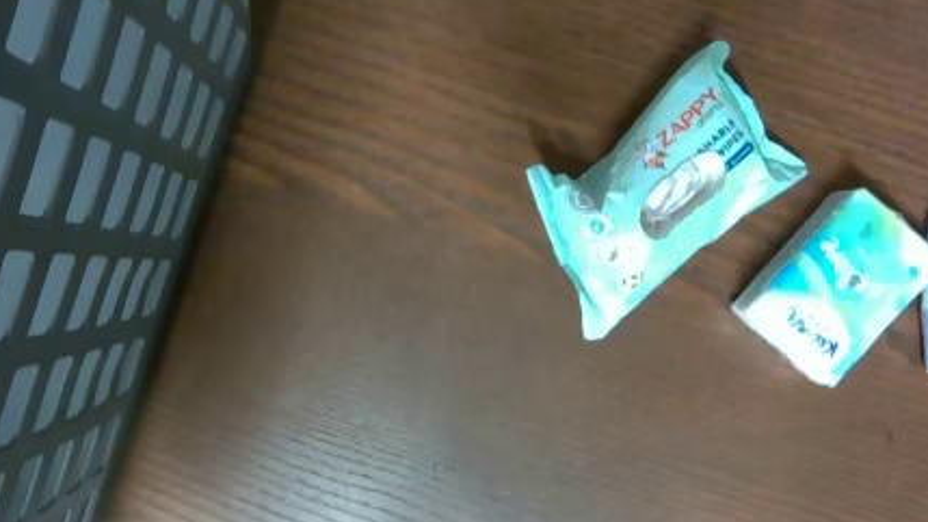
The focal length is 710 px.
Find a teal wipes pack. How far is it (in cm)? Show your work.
Location: (695, 167)
Edge pixels: (559, 257), (761, 118)
Size in pixels = sqrt((761 - 559)^2 + (257 - 118)^2) = 245 px
Physical size: about 10.3 cm
Distance from the camera = focal length * physical size / size in pixels = 710 * 10.3 / 245 = 29.8 cm
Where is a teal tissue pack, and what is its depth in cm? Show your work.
Location: (836, 286)
Edge pixels: (778, 350), (899, 217)
Size in pixels = sqrt((899 - 778)^2 + (350 - 217)^2) = 180 px
Physical size: about 7.6 cm
Distance from the camera = focal length * physical size / size in pixels = 710 * 7.6 / 180 = 30.0 cm
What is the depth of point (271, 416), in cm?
35.3
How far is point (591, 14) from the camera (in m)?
0.333
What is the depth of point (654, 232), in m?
0.300
